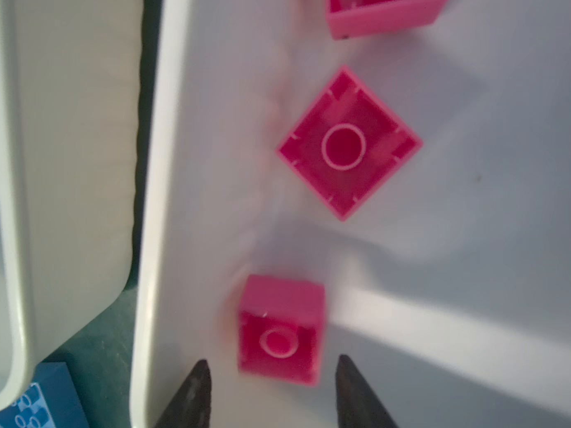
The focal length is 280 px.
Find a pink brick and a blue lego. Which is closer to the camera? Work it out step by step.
Pink brick: at (362, 10), depth ≈ 7.6 cm
Blue lego: at (43, 425), depth ≈ 18.6 cm
Comparison: 7.6 < 18.6
Closer to the camera: pink brick
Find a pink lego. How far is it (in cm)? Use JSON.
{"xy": [349, 144], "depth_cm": 8.6}
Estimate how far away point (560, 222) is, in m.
0.089
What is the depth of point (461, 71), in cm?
8.9
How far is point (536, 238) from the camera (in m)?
0.092
